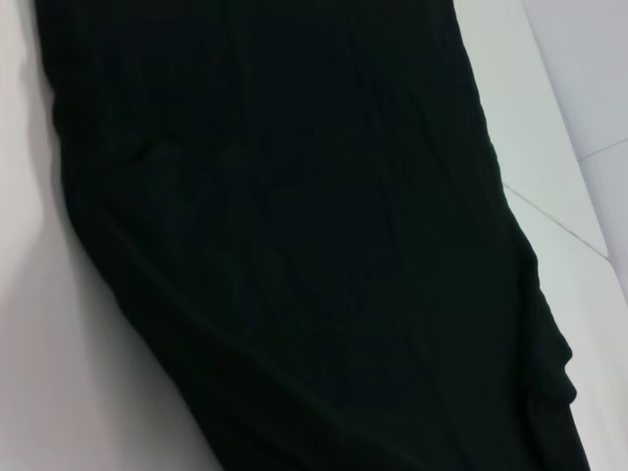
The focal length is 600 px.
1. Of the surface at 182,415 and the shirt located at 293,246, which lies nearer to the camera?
The surface at 182,415.
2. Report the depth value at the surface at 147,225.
24cm.
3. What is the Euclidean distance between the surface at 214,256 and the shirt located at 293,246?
6cm.
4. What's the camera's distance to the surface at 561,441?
48cm.
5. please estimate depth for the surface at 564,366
54cm.
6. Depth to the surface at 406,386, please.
35cm.
